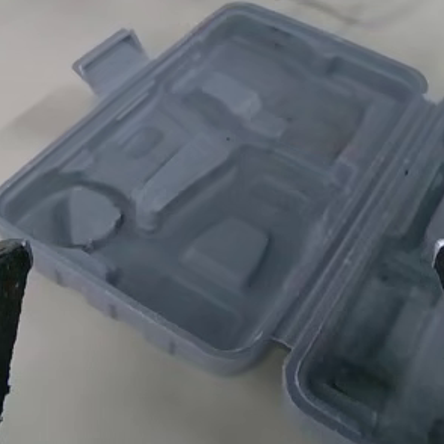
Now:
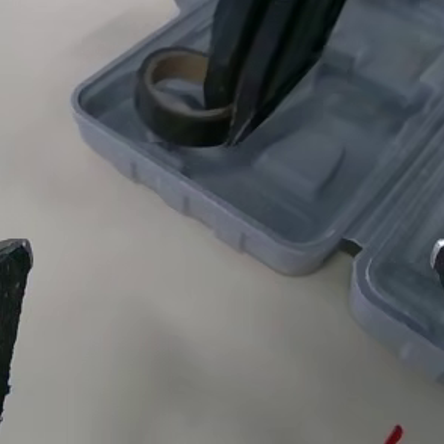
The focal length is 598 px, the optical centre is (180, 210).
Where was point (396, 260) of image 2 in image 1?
[325, 356]
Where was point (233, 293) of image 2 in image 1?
[165, 404]
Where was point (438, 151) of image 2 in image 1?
[360, 235]
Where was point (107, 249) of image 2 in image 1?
[34, 367]
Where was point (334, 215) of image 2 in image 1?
[263, 310]
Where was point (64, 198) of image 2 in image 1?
out of view
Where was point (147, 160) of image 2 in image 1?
[70, 270]
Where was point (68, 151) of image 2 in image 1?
out of view
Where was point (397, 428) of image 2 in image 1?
out of view
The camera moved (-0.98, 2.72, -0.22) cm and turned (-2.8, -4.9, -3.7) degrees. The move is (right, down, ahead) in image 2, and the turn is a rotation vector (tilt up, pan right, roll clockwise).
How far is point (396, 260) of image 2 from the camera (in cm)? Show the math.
Match in image 1: (325, 356)
Lens distortion: small
Corrected for the turn = (325, 356) rotated by (2.8, 4.9, 3.7) degrees = (369, 339)
Disparity in y = 339 - 260 = 79 px
Pixels from centre = 339 - 210 = 129 px
Depth = (focal length * move down - pixels from centre * move ahead) / disparity = (598 * 2.72 - 129 * (-0.22)) / 79 = (1626.56 - (-28.38)) / 79 = 1654.94 / 79 = 20.9 cm
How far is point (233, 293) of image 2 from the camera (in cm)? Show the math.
Match in image 1: (165, 404)
Lens distortion: small
Corrected for the turn = (165, 404) rotated by (2.8, 4.9, 3.7) degrees = (205, 373)
Disparity in y = 373 - 293 = 80 px
Pixels from centre = 373 - 210 = 163 px
Depth = (focal length * move down - pixels from centre * move ahead) / disparity = (598 * 2.72 - 163 * (-0.22)) / 80 = (1626.56 - (-35.86)) / 80 = 1662.42 / 80 = 20.8 cm
